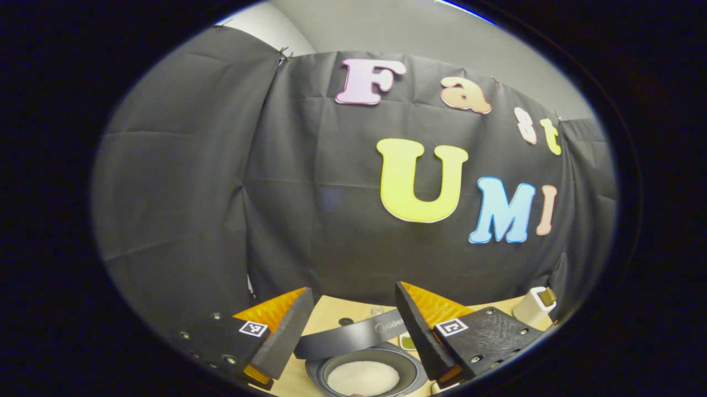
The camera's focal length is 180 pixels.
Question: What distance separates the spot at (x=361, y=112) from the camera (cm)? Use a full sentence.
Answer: Relative to the camera, the spot at (x=361, y=112) sits at a depth of 61.8 centimetres.

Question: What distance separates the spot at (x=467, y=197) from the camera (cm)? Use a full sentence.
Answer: Relative to the camera, the spot at (x=467, y=197) sits at a depth of 59.7 centimetres.

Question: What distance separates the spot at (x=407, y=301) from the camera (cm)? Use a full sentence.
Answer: Relative to the camera, the spot at (x=407, y=301) sits at a depth of 10.2 centimetres.

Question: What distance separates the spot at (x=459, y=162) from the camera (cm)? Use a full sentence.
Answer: Relative to the camera, the spot at (x=459, y=162) sits at a depth of 58.2 centimetres.

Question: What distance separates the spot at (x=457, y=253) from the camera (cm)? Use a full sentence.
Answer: Relative to the camera, the spot at (x=457, y=253) sits at a depth of 62.7 centimetres.

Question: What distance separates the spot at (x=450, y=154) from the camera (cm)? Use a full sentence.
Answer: Relative to the camera, the spot at (x=450, y=154) sits at a depth of 58.4 centimetres.

